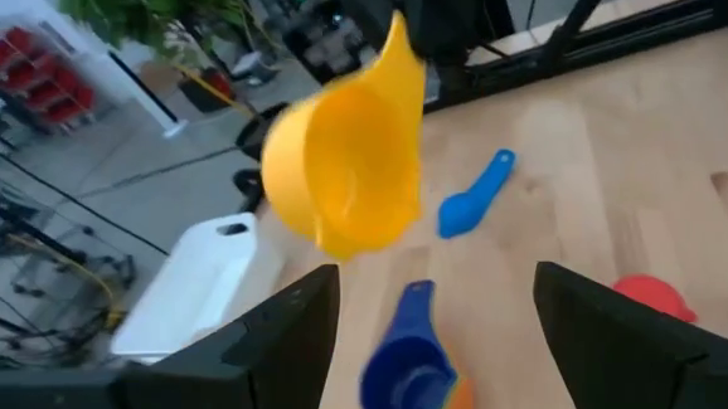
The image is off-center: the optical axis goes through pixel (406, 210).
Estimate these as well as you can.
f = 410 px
### Write the position of the dark blue handle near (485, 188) relative to the camera as x, y, z, in centimetres, using the axes x right, y down, z forward.
(9.4, -2.6, 48.3)

### Give me the signed offset of the small yellow plastic measuring cup from the camera along each of the axes x right, y down, z forward, in centimetres.
(-2.7, -1.8, 17.1)

